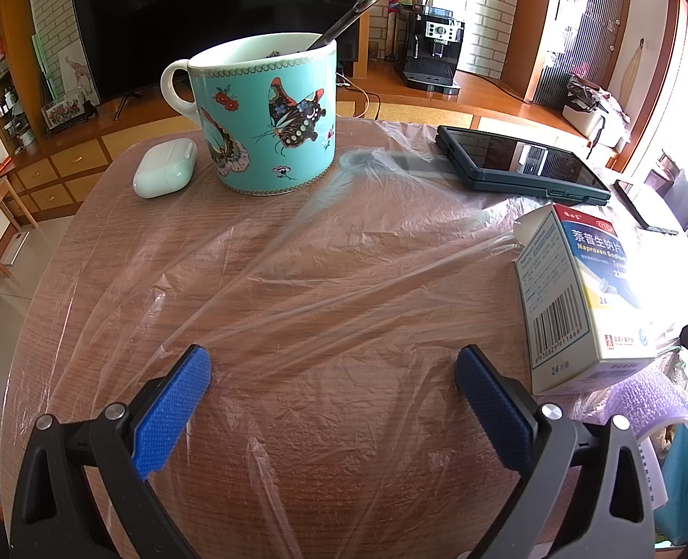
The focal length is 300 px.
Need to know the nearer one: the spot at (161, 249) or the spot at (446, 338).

spot at (446, 338)

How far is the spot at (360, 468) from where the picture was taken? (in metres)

0.090

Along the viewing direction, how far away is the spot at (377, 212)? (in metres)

0.157

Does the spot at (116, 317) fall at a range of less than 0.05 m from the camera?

No

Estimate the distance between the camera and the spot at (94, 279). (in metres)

0.126

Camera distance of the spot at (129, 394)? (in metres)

0.096

